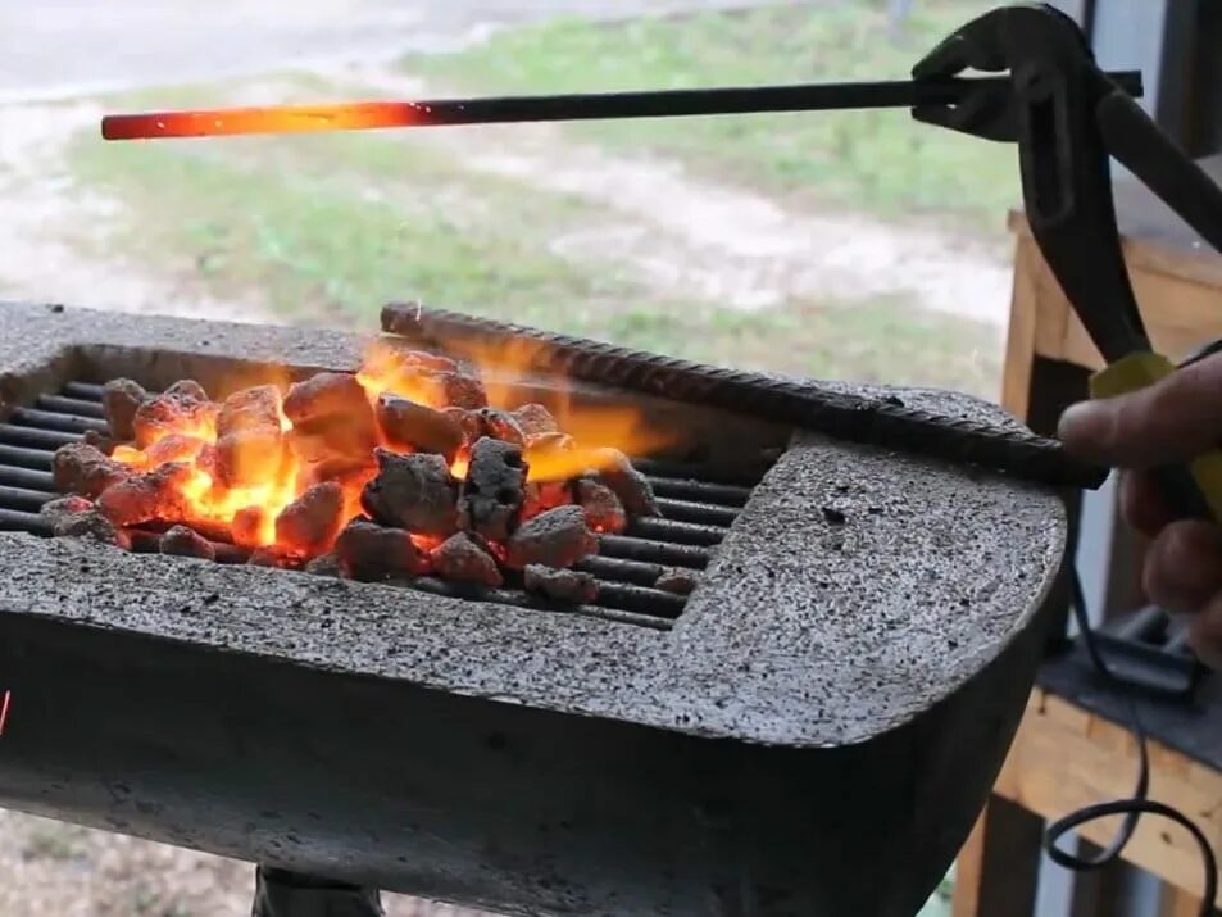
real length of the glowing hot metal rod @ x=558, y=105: 373 millimetres
